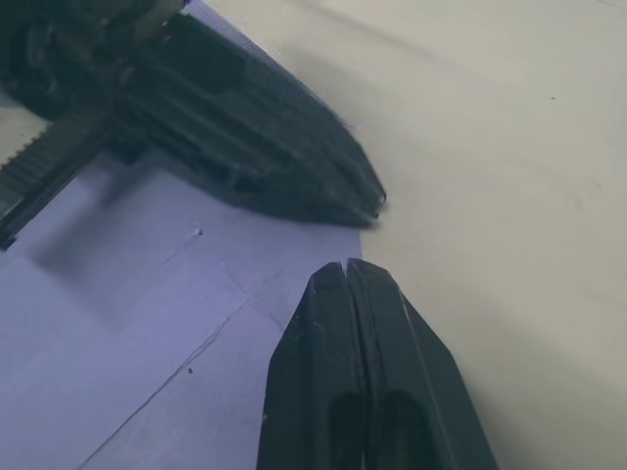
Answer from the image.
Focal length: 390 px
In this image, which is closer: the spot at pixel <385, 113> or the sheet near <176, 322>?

The nearer one is the sheet near <176, 322>.

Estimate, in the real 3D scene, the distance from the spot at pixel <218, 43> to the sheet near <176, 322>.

Roughly 7.4 centimeters.

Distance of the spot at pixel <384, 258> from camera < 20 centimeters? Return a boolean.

True

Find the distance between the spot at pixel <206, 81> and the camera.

9.4 centimeters from the camera.

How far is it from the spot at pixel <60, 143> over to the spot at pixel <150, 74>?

That's roughly 2.9 centimeters.

